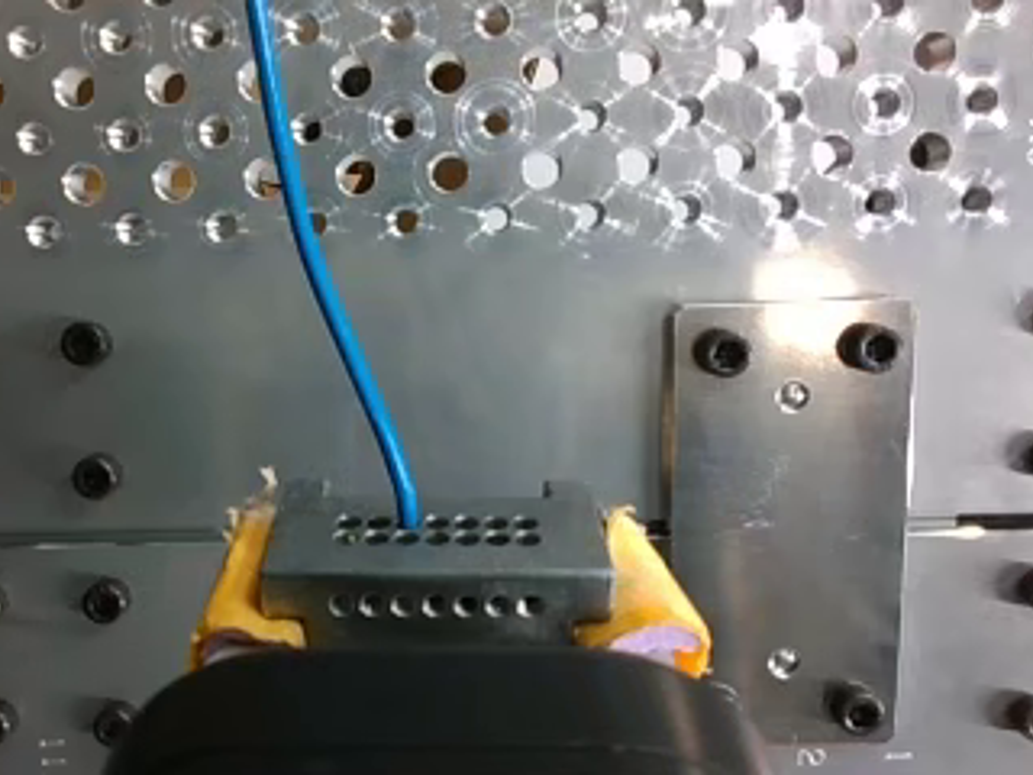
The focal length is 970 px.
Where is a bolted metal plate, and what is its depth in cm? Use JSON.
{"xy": [789, 444], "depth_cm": 21.1}
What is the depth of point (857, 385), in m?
0.208
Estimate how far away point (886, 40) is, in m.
0.200
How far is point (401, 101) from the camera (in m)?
0.207
